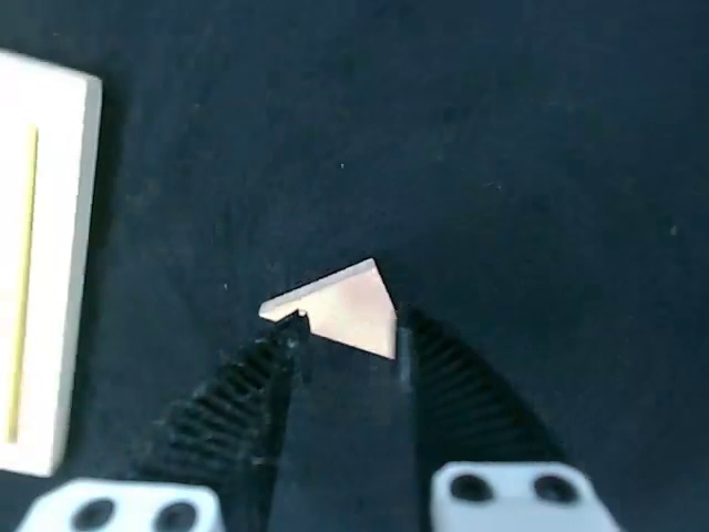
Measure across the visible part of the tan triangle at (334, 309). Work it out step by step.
Actual size ≈ 2.2 cm
Endpoints: (326, 338), (348, 267)
Size in pixels = √((348 - 326)² + (338 - 267)²) = 74 px
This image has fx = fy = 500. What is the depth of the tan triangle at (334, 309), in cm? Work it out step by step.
Distance from the camera = focal length × actual size / size in pixels = 500 × 2.2 / 74 = 14.9 cm
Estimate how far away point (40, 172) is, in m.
0.13
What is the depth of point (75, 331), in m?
0.14
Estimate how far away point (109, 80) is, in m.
0.12
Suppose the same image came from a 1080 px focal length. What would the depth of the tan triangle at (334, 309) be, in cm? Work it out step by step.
Distance from the camera = focal length × actual size / size in pixels = 1080 × 2.2 / 74 = 32.1 cm
